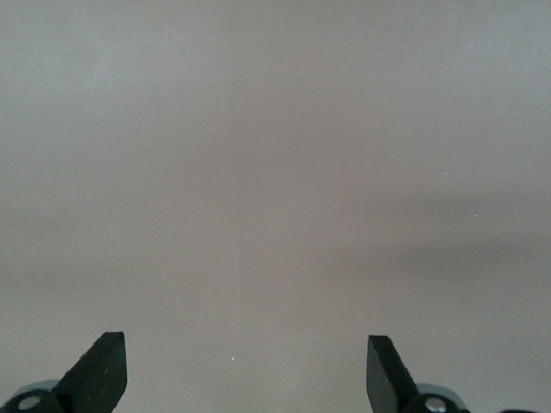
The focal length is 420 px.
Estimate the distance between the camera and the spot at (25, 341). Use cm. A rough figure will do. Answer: 65 cm
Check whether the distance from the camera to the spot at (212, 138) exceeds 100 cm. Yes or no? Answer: no
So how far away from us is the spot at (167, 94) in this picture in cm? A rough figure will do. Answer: 56 cm
